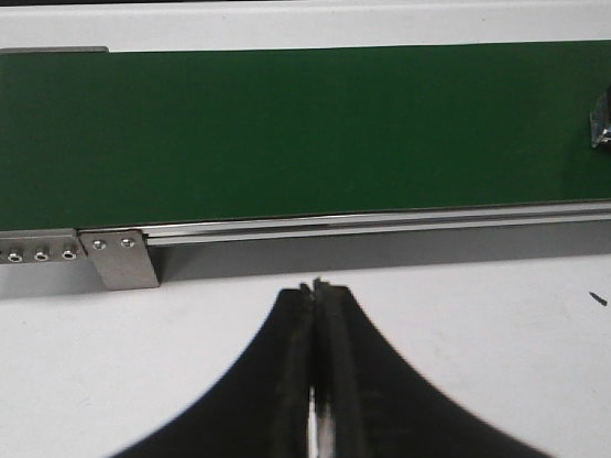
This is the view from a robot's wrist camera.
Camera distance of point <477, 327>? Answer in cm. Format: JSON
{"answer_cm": 36.1}

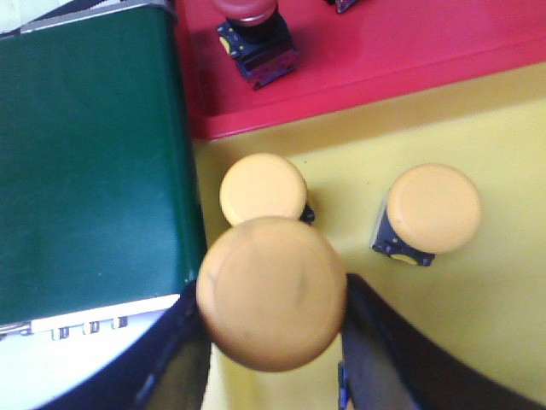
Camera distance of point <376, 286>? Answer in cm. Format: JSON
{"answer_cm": 24.3}

